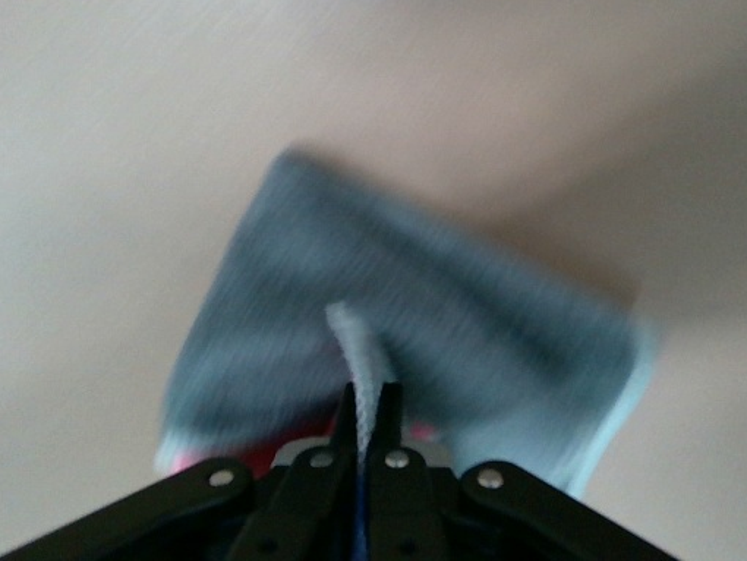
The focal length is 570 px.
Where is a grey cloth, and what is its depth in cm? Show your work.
Position in the image: (525, 371)
Edge pixels: (207, 298), (587, 474)
Size in pixels = √((587 − 207)² + (474 − 298)²) = 419 px
True size ≈ 13.4 cm
Depth = focal length × true size ÷ size in pixels = 570 × 13.4 ÷ 419 = 18.2 cm
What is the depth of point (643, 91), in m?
0.145
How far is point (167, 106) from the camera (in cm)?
16.1
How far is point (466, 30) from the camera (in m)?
0.143
